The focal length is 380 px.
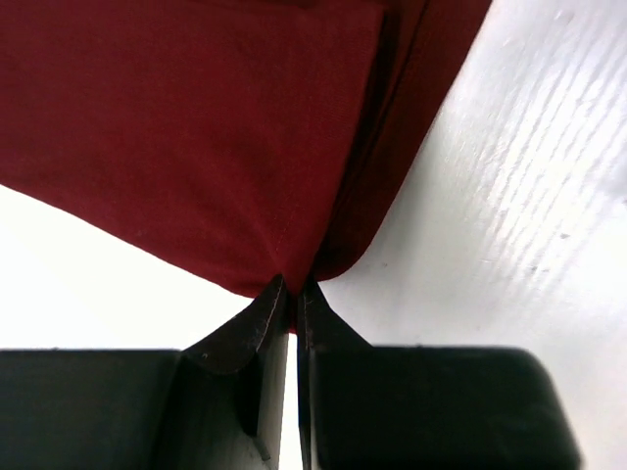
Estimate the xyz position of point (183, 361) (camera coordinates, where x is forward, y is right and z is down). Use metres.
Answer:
(0.041, -0.013, 0.013)

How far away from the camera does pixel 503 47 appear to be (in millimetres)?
119

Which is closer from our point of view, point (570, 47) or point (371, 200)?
point (570, 47)

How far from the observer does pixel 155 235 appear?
0.183 metres

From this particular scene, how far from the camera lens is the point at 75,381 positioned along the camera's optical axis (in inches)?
1.24

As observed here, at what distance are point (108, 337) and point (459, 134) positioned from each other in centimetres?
23.0

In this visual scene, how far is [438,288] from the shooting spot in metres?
0.155

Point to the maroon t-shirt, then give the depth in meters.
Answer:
[196, 127], 0.160 meters

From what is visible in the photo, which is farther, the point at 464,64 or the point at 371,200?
the point at 371,200

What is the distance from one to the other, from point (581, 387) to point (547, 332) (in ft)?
0.449

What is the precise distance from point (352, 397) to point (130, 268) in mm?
200

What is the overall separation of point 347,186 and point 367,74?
0.133 ft

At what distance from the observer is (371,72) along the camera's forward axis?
0.429 ft

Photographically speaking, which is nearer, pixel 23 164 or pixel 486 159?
pixel 486 159

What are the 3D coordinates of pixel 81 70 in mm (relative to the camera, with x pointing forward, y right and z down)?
(167, -100, -76)

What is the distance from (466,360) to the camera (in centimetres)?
3.3

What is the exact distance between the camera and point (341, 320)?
0.320ft

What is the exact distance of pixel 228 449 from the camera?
0.064 m
